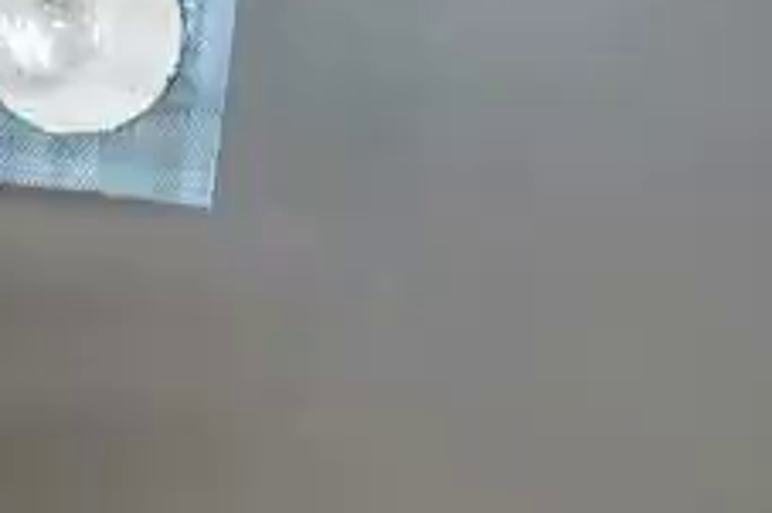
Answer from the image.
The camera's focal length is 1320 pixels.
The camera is 66 centimetres above the work surface.
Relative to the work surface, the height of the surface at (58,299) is 0 centimetres.
